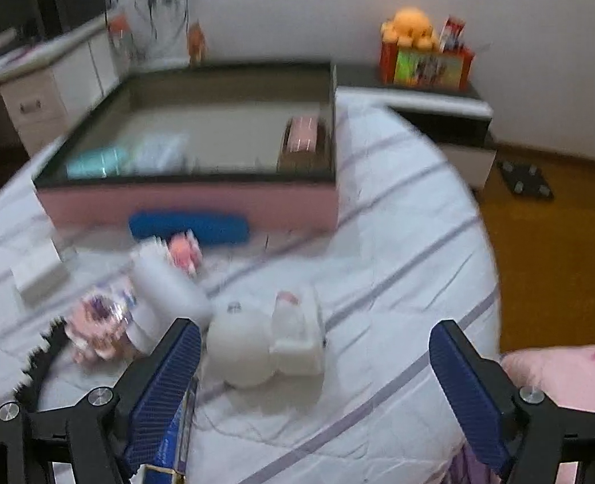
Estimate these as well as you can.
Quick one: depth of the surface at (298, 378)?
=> approximately 0.198 m
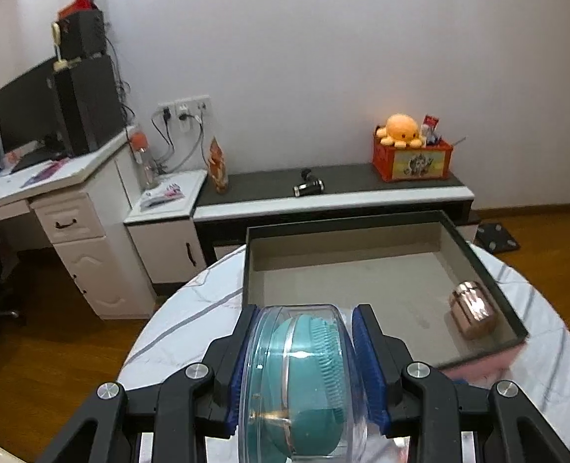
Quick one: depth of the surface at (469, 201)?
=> approximately 1.136 m
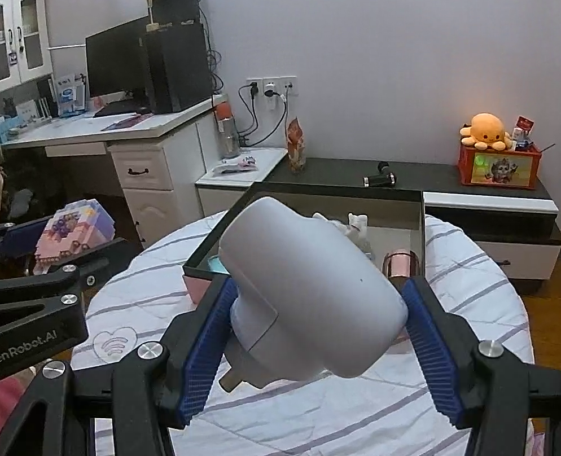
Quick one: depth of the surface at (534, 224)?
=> approximately 1.057 m
